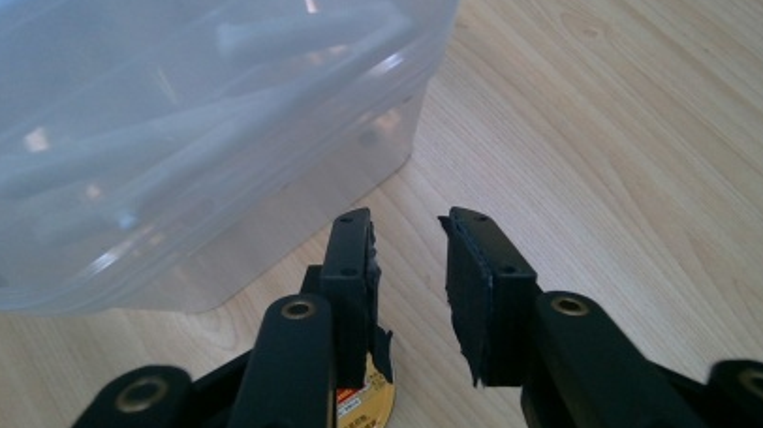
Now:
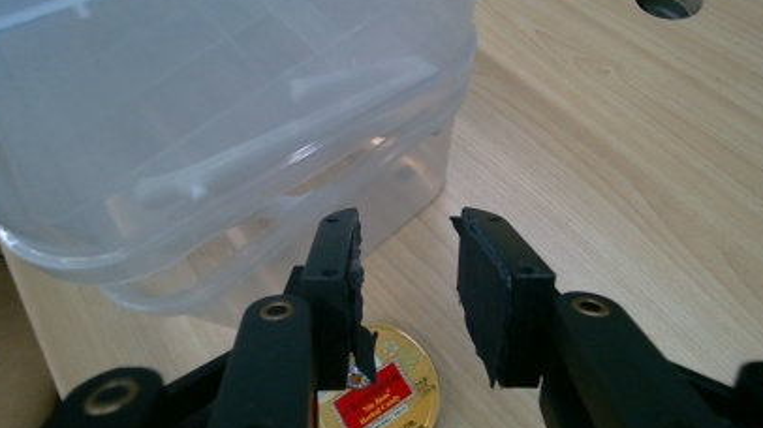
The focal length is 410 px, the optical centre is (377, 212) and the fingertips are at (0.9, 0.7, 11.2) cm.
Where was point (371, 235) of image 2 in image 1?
[328, 207]
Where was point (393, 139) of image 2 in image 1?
[358, 108]
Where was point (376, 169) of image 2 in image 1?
[338, 139]
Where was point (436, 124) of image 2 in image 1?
[408, 90]
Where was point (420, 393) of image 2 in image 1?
[374, 386]
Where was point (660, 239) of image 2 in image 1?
[631, 223]
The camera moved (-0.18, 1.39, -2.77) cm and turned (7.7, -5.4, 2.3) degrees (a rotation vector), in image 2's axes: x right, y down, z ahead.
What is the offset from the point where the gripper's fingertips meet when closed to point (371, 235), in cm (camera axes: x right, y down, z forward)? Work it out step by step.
Match in image 1: (328, 207)
Lens distortion: small
Without the rotation = (328, 207) rotated by (-7.7, 5.4, -2.3) degrees = (368, 263)
Shift in y = 263 - 235 = 28 px
Pixels from centre = 263 - 212 = 51 px
Depth = (focal length * move down - pixels from centre * move ahead) / shift = (410 * 1.39 - 51 * (-2.77)) / 28 = (569.9 - (-141.27)) / 28 = 711.17 / 28 = 25.4 cm
Right of the camera = (x - centre x) * depth / focal length = (371 - 377) * 25.4 / 410 = -0.4 cm
Down from the camera = (y - centre y) * depth / focal length = (235 - 212) * 25.4 / 410 = 1.4 cm
From the fingertips = (right, down, depth) - fingertips = (-0.4, 1.4, 25.4) - (0.9, 0.7, 11.2) = (-1.3, 0.7, 14.2) cm
Between the fingers? no
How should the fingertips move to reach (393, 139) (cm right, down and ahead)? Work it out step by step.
Match in image 1: (358, 108)
Lens distortion: small
Without the rotation = (358, 108) rotated by (-7.7, 5.4, -2.3) degrees = (394, 165)
Shift in y = 165 - 139 = 26 px
Pixels from centre = 165 - 212 = -47 px
Depth = (focal length * move down - pixels from centre * move ahead) / shift = (410 * 1.39 - (-47) * (-2.77)) / 26 = (569.9 - 130.19) / 26 = 439.71 / 26 = 16.9 cm
Right of the camera = (x - centre x) * depth / focal length = (393 - 377) * 16.9 / 410 = 0.7 cm
Down from the camera = (y - centre y) * depth / focal length = (139 - 212) * 16.9 / 410 = -3.0 cm
From the fingertips = (right, down, depth) - fingertips = (0.7, -3.0, 16.9) - (0.9, 0.7, 11.2) = (-0.2, -3.7, 5.7) cm
Between the fingers? no
